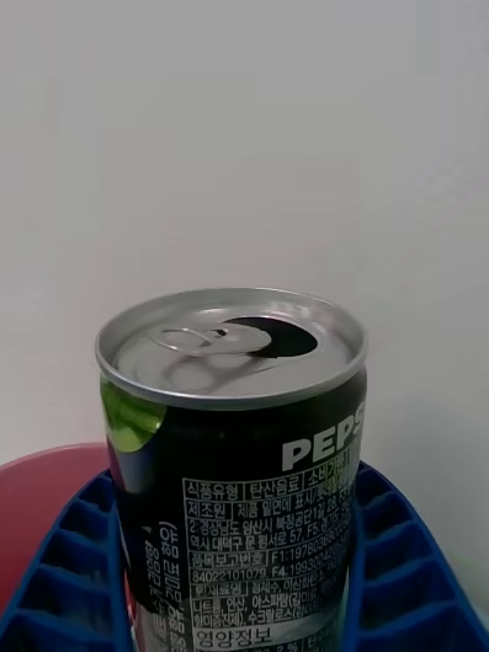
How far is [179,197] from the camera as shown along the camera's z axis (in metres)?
0.26

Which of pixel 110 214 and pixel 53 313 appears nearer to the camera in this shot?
pixel 110 214

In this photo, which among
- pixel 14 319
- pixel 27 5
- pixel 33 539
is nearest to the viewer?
pixel 27 5

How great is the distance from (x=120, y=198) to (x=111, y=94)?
0.185ft

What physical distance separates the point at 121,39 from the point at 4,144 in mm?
126

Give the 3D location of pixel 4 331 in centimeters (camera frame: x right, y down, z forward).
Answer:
(-21.0, 0.5, 41.7)

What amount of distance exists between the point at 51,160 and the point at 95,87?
0.202ft

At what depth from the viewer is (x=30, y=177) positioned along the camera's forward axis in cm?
31.3

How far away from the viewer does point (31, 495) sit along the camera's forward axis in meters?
0.32

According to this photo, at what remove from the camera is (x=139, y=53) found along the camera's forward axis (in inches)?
9.25

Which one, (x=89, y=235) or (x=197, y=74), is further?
(x=89, y=235)

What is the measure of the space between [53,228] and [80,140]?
2.74 inches

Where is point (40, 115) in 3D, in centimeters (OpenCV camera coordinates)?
(-12.3, -12.8, 28.4)

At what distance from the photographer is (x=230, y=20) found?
0.20 m

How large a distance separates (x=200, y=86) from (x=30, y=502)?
0.28 metres

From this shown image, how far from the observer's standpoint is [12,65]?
27.9cm

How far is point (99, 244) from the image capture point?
30.5 cm

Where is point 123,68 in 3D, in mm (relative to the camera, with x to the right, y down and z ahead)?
(-62, -133, 243)

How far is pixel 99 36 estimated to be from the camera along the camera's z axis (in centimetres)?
24.2

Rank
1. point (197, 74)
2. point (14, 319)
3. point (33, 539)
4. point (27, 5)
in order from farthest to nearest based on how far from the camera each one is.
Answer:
point (14, 319)
point (33, 539)
point (27, 5)
point (197, 74)

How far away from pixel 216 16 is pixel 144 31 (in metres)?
0.04

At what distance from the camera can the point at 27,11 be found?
25.7cm
